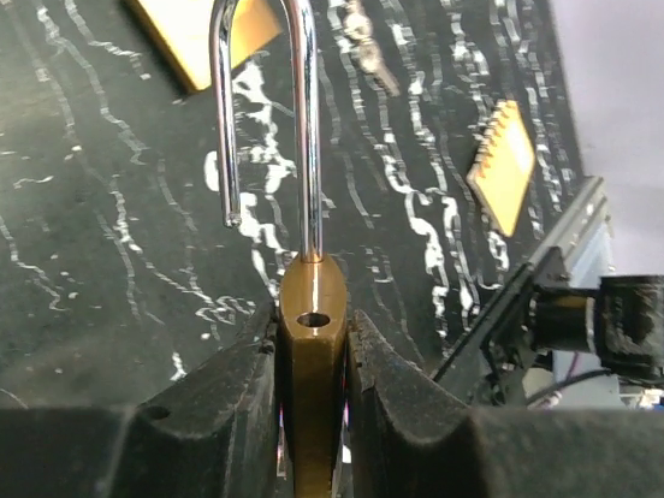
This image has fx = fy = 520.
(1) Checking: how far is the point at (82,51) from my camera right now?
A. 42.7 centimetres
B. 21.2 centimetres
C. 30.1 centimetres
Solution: B
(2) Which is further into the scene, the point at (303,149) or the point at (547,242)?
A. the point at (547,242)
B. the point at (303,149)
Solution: A
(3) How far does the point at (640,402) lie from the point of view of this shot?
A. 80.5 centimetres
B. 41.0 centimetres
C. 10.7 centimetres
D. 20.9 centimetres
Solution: A
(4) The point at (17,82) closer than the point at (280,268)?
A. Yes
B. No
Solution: A
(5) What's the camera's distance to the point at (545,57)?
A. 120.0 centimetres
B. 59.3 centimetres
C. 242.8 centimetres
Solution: B
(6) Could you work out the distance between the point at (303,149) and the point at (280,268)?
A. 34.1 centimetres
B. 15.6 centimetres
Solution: B
